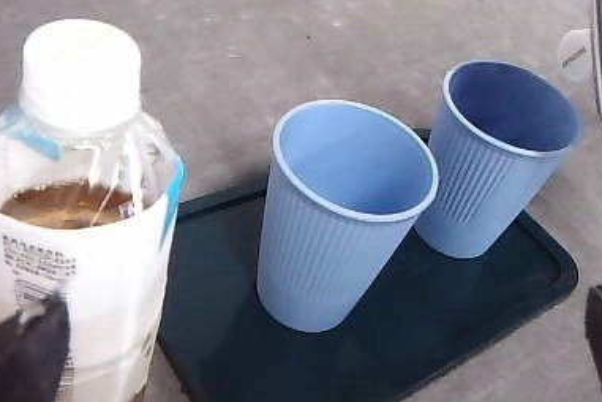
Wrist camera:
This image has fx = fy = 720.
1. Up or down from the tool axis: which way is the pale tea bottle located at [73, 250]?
down
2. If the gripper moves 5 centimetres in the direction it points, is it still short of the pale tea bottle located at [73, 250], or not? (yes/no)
yes
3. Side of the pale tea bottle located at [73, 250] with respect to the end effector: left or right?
left
